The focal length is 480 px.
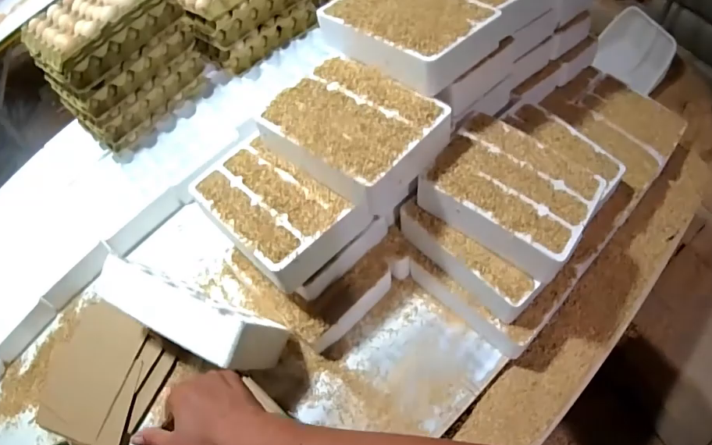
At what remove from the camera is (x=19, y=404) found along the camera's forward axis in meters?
0.747

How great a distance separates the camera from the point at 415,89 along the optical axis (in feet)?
2.241

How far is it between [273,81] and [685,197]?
975 mm

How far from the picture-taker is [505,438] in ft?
2.212

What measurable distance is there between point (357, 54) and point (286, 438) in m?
0.569

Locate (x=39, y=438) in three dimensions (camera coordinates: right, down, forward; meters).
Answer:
(-0.616, 0.388, 0.703)

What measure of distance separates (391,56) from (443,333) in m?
0.448

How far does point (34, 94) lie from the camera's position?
7.806 feet

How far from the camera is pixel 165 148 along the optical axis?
3.305 ft

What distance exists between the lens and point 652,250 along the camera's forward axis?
84.2 centimetres

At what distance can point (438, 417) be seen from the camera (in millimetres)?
696

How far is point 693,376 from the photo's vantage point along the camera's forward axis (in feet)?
3.765

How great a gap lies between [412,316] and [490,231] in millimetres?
215

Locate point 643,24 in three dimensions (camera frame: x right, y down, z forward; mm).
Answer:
(1280, -954, 1762)

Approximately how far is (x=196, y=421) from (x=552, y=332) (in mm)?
615

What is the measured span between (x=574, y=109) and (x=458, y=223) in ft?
1.604

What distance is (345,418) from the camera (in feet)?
2.322

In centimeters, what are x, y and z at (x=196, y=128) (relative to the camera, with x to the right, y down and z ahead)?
(-36.0, -22.0, 103.8)
